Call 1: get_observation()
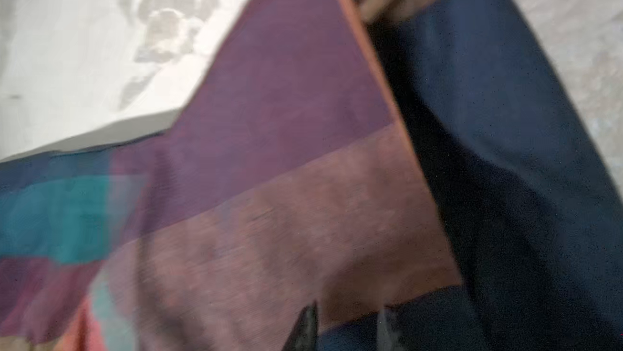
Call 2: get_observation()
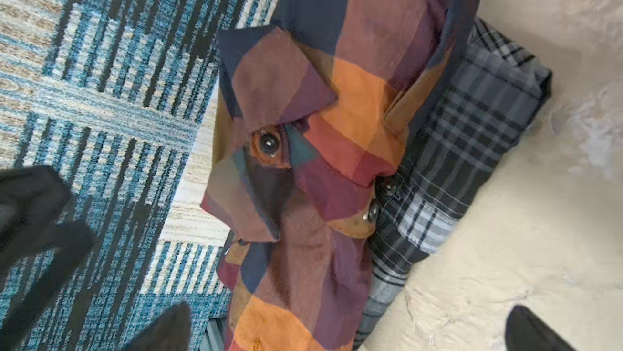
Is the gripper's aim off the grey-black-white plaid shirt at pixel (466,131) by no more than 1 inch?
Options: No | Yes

No

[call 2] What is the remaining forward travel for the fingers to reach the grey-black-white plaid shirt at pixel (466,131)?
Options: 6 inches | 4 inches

4 inches

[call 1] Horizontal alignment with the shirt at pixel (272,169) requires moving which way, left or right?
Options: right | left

left

